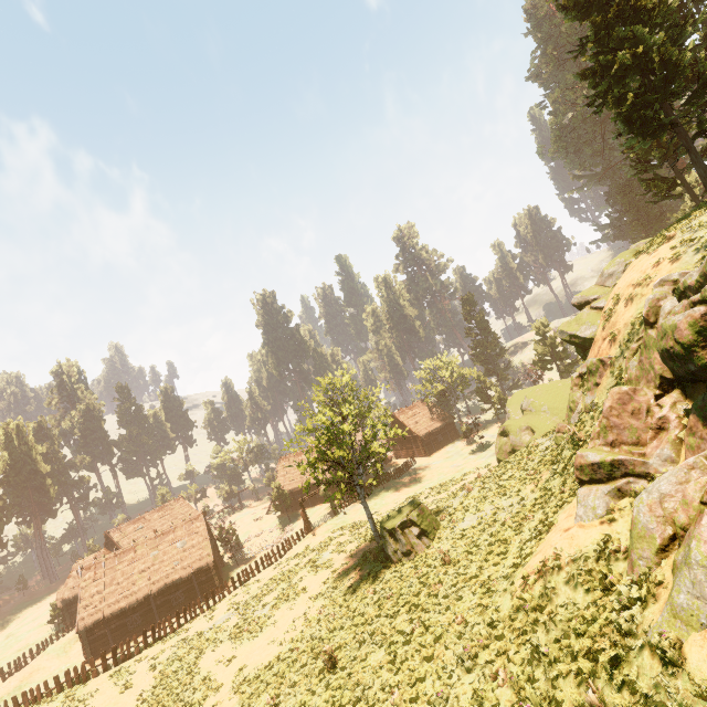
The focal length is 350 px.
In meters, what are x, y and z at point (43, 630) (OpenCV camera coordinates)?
(-38.16, 34.08, 43.53)

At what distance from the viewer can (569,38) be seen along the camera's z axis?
188 feet

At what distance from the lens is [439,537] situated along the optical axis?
66.8 feet

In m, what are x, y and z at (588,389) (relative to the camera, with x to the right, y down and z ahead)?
(10.99, 1.68, 16.55)

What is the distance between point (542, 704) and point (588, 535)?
4.35 metres

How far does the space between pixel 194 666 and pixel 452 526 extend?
18.4 metres

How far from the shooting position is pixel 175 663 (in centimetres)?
2319

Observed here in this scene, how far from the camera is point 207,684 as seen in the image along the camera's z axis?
20031mm

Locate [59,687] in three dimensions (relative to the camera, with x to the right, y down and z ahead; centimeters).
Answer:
(-1915, 2174, 2300)

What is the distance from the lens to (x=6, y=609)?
5591 cm

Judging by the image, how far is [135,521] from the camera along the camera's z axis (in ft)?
181

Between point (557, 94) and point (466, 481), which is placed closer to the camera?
point (466, 481)

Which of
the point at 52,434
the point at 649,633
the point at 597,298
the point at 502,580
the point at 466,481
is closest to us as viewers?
the point at 649,633

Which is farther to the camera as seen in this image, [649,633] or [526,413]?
[526,413]

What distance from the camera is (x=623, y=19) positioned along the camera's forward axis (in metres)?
16.6

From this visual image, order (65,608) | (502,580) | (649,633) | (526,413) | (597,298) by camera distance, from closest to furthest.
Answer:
(649,633)
(502,580)
(597,298)
(526,413)
(65,608)

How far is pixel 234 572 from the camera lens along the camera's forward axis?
41.2 m

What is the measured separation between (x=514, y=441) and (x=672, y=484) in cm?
2163

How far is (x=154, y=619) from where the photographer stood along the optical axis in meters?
35.2

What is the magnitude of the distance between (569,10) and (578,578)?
2542 cm

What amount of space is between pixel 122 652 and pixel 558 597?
30.1 metres

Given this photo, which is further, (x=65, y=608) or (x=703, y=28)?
(x=65, y=608)

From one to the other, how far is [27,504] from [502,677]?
8530cm
